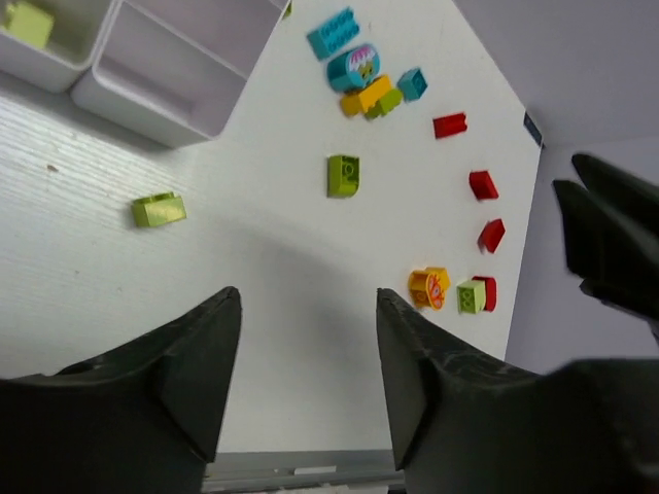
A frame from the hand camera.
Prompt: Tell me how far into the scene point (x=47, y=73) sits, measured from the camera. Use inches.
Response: ~10 inches.

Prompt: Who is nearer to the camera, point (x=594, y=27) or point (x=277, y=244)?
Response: Point (x=277, y=244).

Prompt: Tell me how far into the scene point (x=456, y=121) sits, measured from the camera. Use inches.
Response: ~25 inches.

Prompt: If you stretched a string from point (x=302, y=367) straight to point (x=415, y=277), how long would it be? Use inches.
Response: ~9 inches.

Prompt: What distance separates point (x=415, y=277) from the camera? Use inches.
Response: ~24 inches.

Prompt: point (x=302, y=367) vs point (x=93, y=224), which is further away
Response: Point (x=302, y=367).

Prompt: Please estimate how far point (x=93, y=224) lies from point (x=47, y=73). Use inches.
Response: ~4 inches.

